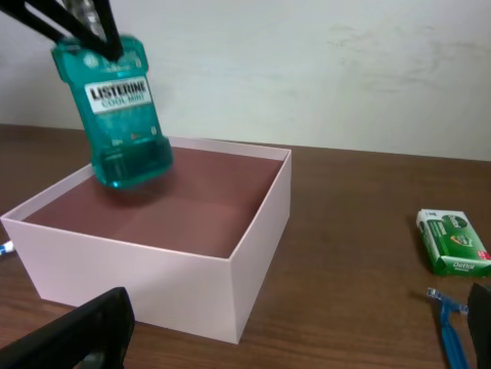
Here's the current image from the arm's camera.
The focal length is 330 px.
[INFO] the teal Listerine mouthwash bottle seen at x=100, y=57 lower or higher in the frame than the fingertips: higher
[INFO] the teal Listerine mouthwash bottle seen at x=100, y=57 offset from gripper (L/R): left by 16.6 cm
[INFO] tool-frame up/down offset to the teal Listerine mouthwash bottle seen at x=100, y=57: up by 5.1 cm
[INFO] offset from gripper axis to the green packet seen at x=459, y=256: right by 16.8 cm, down by 13.5 cm
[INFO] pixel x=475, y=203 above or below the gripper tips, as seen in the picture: above
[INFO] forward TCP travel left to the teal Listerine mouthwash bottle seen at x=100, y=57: 23.0 cm
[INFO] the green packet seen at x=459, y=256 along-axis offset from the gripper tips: 20.2 cm
